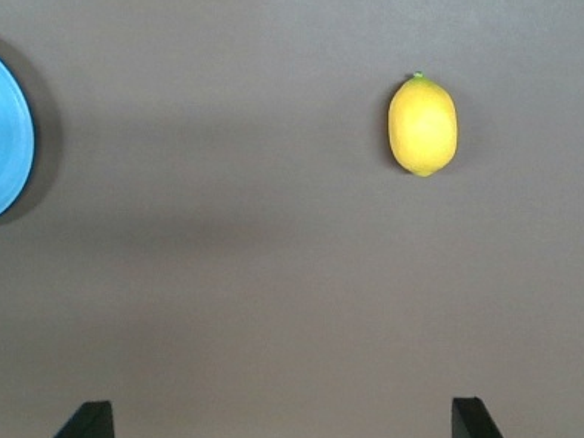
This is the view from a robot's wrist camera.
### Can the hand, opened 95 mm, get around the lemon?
Yes.

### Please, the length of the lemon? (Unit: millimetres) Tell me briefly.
About 89 mm.

